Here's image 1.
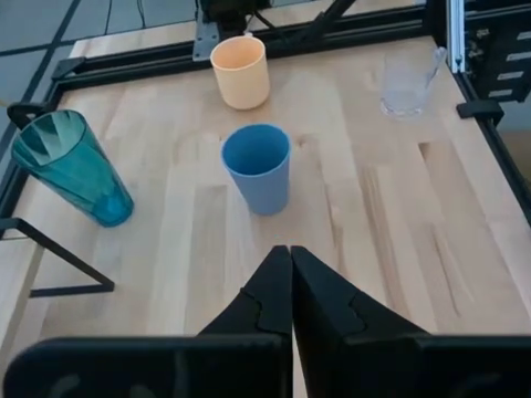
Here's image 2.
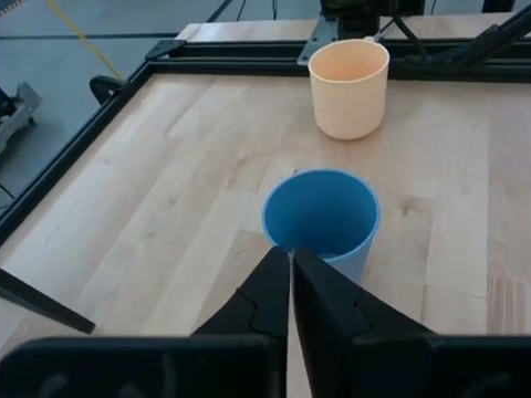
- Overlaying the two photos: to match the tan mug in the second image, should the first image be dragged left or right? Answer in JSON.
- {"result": "right"}
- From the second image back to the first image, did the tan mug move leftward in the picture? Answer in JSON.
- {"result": "yes"}
